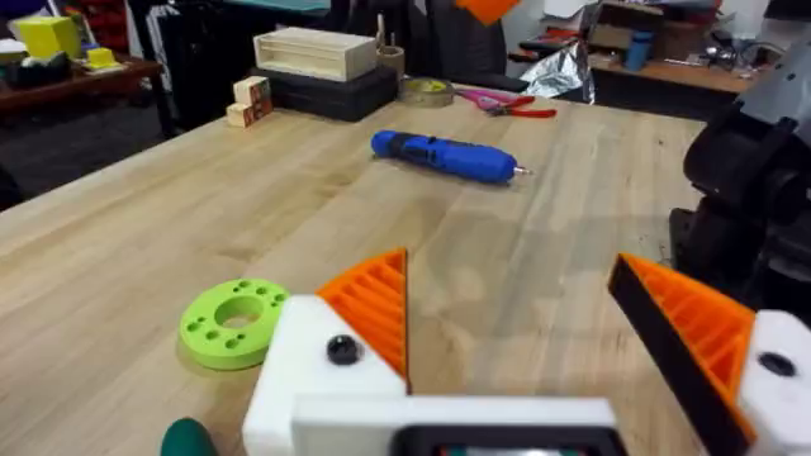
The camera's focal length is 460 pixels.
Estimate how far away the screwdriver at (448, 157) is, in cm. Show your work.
Real size: about 22.2 cm
Edges: (372, 145), (529, 171)
Apparent size = sqrt((529 - 372)^2 + (171 - 145)^2) = 159 px
Depth = focal length * real size / apparent size = 460 * 22.2 / 159 = 64.2 cm
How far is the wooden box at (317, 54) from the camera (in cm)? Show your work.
Real size: about 21.5 cm
Edges: (255, 46), (376, 62)
Apparent size = sqrt((376 - 255)^2 + (62 - 46)^2) = 122 px
Depth = focal length * real size / apparent size = 460 * 21.5 / 122 = 81.1 cm
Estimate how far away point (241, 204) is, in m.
0.550
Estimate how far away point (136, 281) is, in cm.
42.8
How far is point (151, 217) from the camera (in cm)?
52.0
